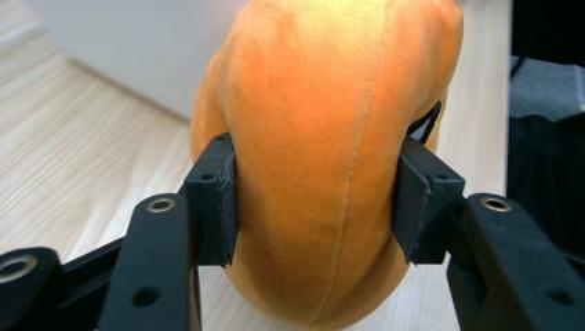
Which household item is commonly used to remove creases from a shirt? A clothes iron
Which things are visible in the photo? Orange plush toy, black gripper, wood-grain surface, white object, dark fabric
Tell me how much more distant the point at (551, 204) is than the point at (465, 224). (Unit: centimeters) Roughly 20.0 cm.
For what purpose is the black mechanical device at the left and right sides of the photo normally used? Grasping and holding objects
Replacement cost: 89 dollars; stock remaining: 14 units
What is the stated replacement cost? The stated replacement cost is 89 dollars.
depth check: the point at (93, 239) vs the point at (213, 196), which is farther The point at (93, 239).
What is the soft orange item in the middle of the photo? A plush toy
please estimate depth for the plush ball @ (324, 138)
(Unit: centimeters) Roughly 7.9 cm.
